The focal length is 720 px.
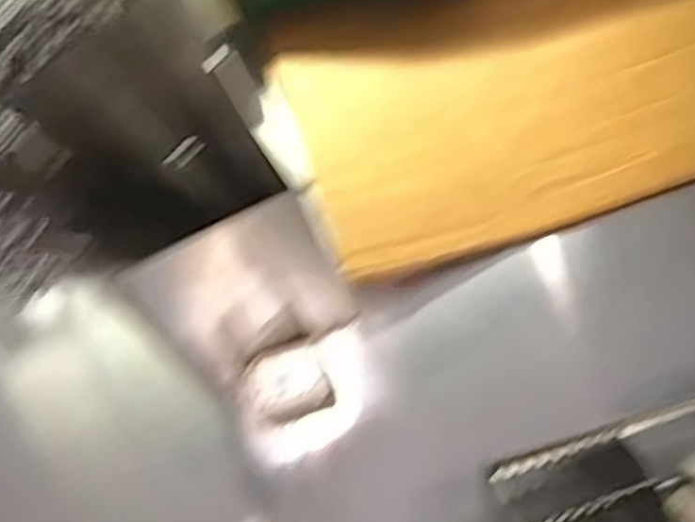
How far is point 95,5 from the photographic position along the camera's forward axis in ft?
1.618

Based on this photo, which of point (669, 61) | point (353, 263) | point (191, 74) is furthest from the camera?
point (669, 61)

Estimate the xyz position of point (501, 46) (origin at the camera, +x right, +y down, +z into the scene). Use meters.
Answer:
(0.165, -0.228, 0.766)

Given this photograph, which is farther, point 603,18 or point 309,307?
point 603,18

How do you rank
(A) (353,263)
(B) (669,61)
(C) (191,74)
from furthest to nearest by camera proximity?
(B) (669,61)
(A) (353,263)
(C) (191,74)

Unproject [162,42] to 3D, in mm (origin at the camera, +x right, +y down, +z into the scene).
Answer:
(-125, -152, 540)

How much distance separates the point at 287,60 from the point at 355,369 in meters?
0.346

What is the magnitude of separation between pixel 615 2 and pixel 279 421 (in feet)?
1.826

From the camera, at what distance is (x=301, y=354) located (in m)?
0.666

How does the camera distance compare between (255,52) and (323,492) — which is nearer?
(323,492)

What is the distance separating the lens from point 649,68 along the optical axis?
76.3 centimetres

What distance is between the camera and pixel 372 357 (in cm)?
68.4

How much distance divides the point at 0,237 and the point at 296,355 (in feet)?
0.906

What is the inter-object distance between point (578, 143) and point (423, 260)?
214mm

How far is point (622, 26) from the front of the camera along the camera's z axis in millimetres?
762

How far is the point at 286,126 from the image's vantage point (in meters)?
0.783

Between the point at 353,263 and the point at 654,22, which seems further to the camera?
the point at 654,22

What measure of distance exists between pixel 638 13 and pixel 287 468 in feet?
1.959

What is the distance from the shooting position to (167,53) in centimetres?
54.5

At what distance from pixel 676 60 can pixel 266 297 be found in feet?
1.681

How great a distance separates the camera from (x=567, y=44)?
29.82 inches

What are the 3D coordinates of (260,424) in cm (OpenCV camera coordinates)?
(-7.2, 14.1, 63.6)

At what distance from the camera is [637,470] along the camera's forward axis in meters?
0.613
